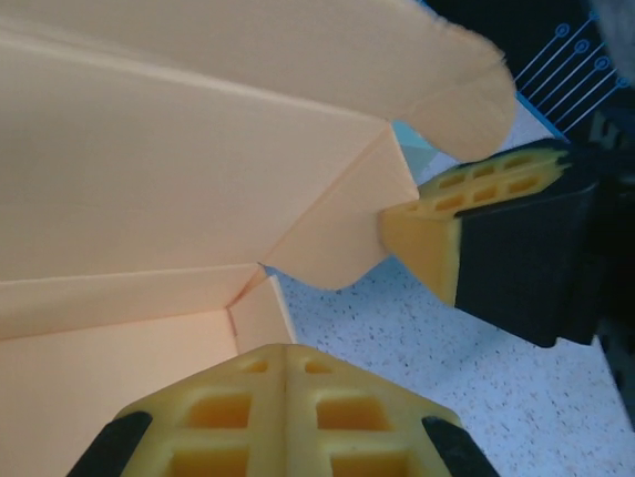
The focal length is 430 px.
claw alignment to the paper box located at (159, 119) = Left 34mm, then up 42mm
